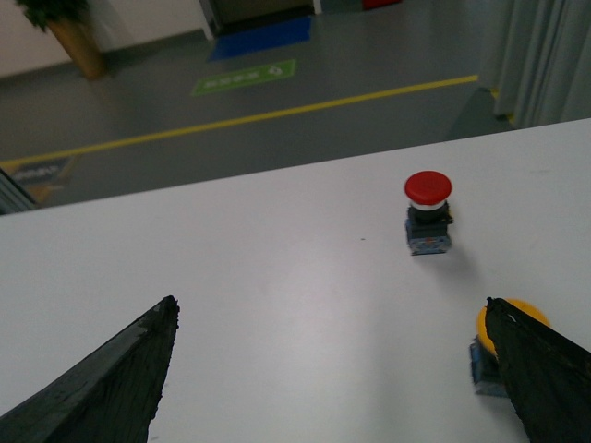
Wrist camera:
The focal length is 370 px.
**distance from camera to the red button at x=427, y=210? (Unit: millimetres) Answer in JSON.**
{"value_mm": 301}

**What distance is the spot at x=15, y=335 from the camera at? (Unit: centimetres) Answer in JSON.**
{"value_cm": 40.4}

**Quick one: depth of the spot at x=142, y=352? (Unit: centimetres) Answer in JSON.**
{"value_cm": 8.0}

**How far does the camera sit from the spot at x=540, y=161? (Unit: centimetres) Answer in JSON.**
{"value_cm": 38.5}

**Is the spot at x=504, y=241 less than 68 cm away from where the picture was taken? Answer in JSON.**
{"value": true}

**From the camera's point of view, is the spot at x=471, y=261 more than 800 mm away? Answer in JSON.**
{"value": false}

